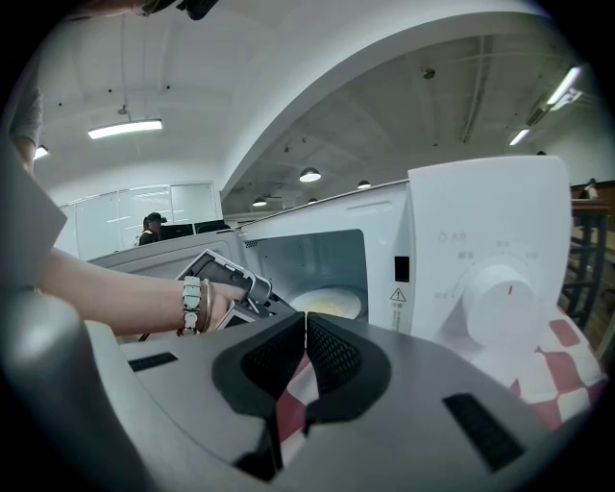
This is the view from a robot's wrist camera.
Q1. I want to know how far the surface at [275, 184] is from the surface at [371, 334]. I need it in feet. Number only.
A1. 19.3

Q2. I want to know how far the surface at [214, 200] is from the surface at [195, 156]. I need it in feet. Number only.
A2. 3.7

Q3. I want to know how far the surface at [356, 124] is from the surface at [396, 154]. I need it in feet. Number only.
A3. 7.1

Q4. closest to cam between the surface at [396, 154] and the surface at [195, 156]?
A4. surface at [195, 156]

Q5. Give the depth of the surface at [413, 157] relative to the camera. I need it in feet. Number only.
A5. 11.8

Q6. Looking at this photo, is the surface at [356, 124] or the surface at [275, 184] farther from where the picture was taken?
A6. surface at [275, 184]

